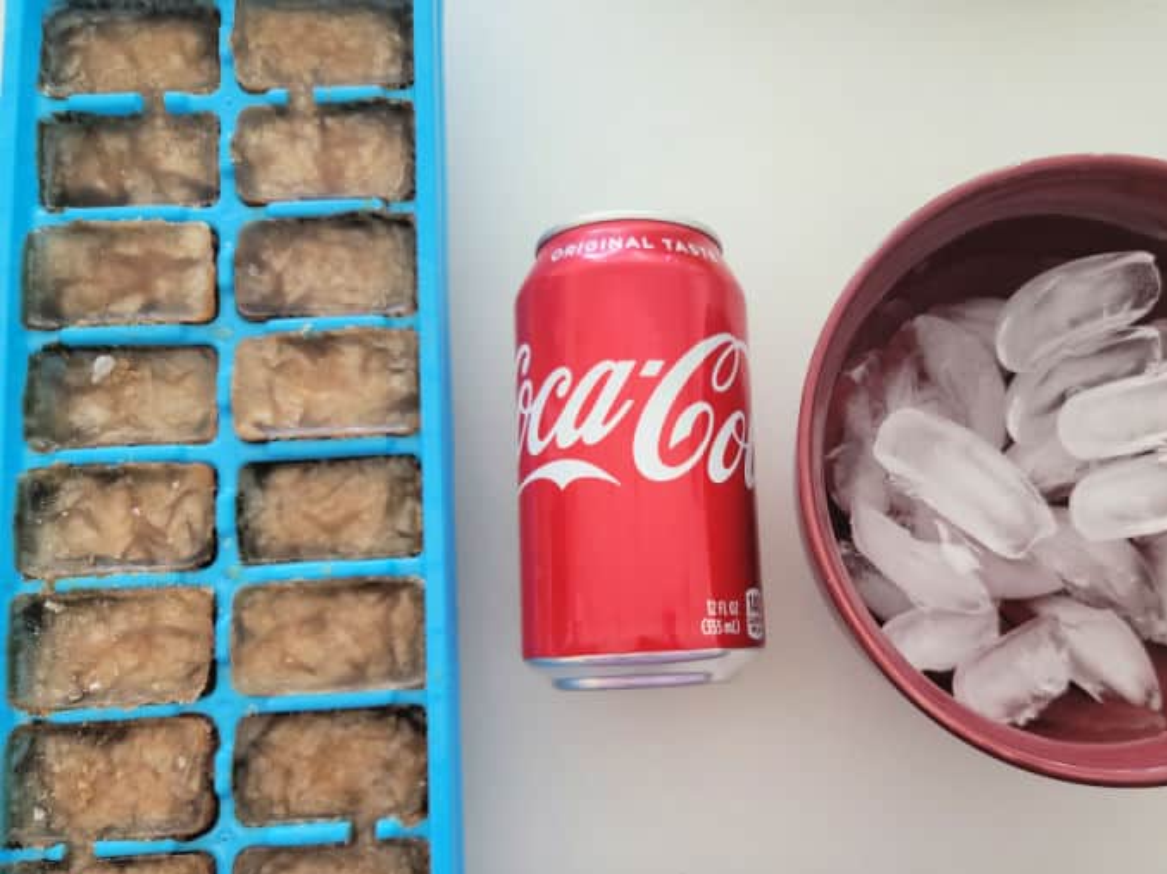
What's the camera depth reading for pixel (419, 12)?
420 millimeters
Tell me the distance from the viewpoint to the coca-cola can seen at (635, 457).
383 millimeters
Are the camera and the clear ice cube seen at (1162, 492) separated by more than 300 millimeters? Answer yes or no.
Yes
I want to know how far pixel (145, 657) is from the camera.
408 millimeters
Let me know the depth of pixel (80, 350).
419 millimeters
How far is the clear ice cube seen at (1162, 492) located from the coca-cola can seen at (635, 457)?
139 millimeters
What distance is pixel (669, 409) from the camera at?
386 millimeters
